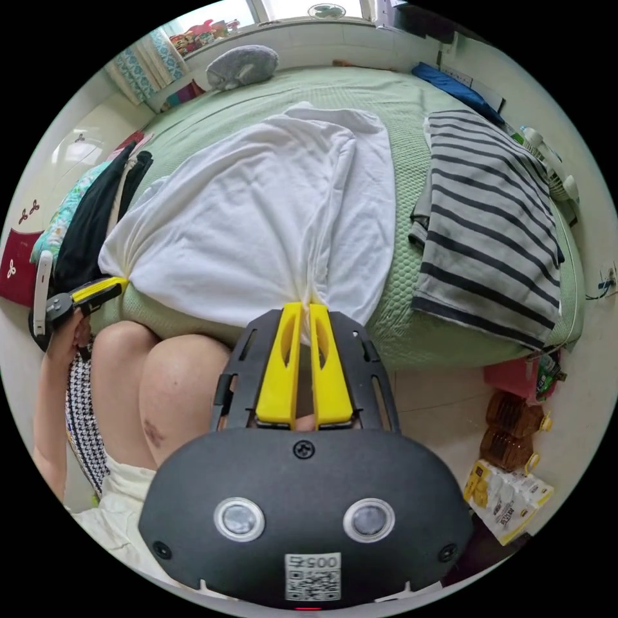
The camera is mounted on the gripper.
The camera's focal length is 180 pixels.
Say the depth of the spot at pixel (427, 208).
[A] 143 mm
[B] 71 mm

[A]

Distance from the spot at pixel (221, 189) to the spot at pixel (420, 212)?
[A] 472 mm
[B] 964 mm
[C] 231 mm
[D] 113 mm

[C]

What's the camera's distance to the spot at pixel (221, 189)?
[A] 125 mm
[B] 176 mm

[B]

Give me the depth of the spot at pixel (444, 326).
[A] 625 mm
[B] 75 mm
[C] 308 mm
[D] 152 mm

[D]

Which is further off, the spot at pixel (420, 212) or the spot at pixel (454, 358)?
[A] the spot at pixel (420, 212)
[B] the spot at pixel (454, 358)

[B]

Give the depth of the spot at pixel (397, 345) relative to the camera.
[A] 80 mm
[B] 167 mm

[B]

